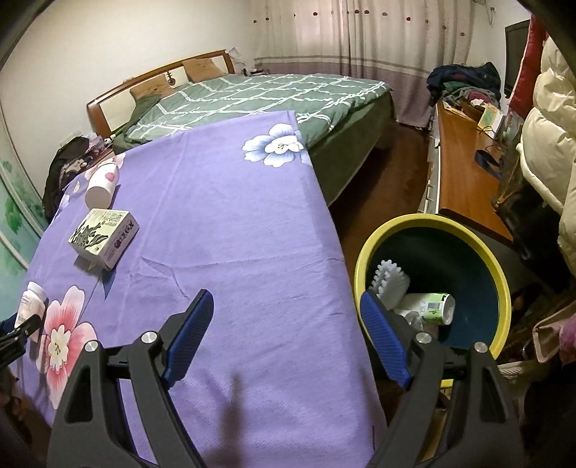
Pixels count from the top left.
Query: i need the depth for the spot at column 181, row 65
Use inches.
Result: 69.7 in.
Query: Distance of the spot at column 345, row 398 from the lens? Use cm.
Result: 11.3 cm.
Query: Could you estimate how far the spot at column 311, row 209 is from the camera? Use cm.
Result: 23.4 cm.
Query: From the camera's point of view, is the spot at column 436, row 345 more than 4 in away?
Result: No.
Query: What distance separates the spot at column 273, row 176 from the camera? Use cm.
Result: 28.3 cm.
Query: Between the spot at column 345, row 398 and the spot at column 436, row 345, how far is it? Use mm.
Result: 86 mm.
